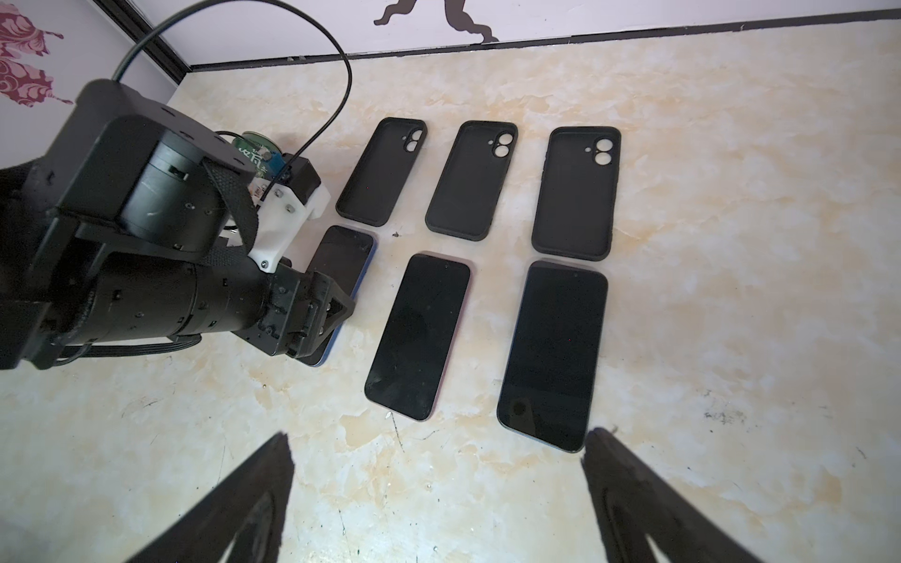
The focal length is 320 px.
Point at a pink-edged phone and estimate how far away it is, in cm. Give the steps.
Position in the image: (419, 336)
Endpoints: (386, 324), (451, 345)
Span in the image = sqrt((451 - 386)^2 + (345 - 324)^2) = 68 px
Actual span ≈ 6.9 cm
Depth = focal length * actual span / span in the image = 320 * 6.9 / 68 = 32.5 cm
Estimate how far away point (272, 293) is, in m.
0.252
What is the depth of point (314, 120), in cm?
48.1
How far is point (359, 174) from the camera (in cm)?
41.3
